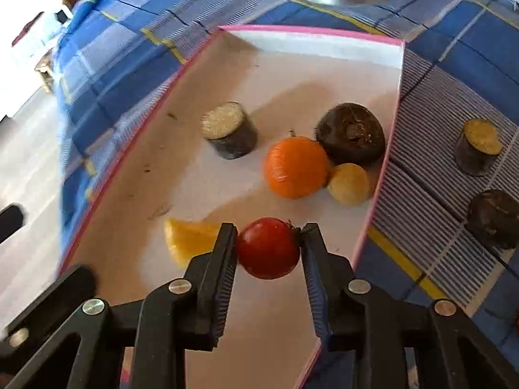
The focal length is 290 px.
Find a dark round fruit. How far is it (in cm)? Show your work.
Pixel: (351, 134)
Opposite edges: (331, 108), (372, 166)
Size in pixels = sqrt((372 - 331)^2 + (166 - 108)^2) = 71 px
Real size ≈ 4.7 cm
Depth = focal length * real size / size in pixels = 290 * 4.7 / 71 = 19.2 cm
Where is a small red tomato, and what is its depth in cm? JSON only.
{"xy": [268, 248], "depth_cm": 10.5}
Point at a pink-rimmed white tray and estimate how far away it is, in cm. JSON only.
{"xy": [384, 169], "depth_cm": 15.4}
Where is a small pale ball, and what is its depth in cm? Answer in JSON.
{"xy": [351, 183], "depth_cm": 16.2}
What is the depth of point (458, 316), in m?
0.059
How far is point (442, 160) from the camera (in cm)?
17.9
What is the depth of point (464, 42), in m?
0.227
